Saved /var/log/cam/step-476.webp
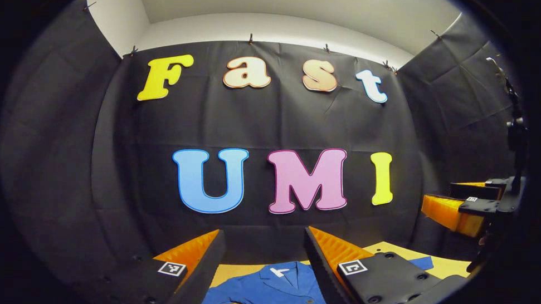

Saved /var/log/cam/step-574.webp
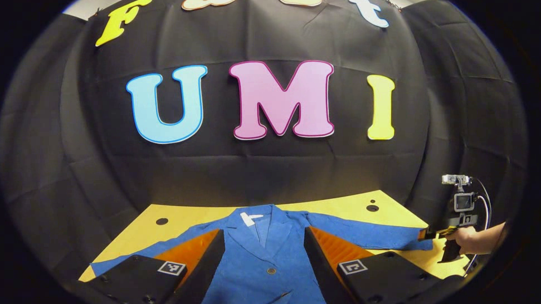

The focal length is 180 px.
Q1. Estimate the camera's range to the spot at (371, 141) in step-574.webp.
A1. Estimated at 66.2 centimetres.

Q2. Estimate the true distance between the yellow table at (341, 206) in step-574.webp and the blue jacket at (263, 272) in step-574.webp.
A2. Roughly 45.7 centimetres.

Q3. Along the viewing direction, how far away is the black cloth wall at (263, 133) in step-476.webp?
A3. 80.3 centimetres.

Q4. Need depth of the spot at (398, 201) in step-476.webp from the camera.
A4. Around 78.4 centimetres.

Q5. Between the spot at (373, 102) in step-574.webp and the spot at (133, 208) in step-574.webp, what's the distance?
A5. approx 131.7 centimetres

